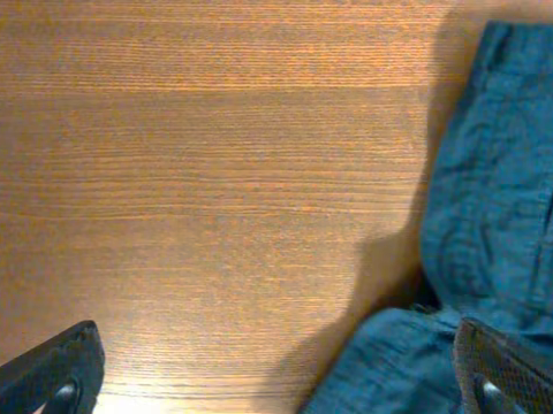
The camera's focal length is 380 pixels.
fingertip approach distance the shorts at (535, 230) ... 7.7 inches.
lateral correction for the shorts ... Right by 8.2 inches.
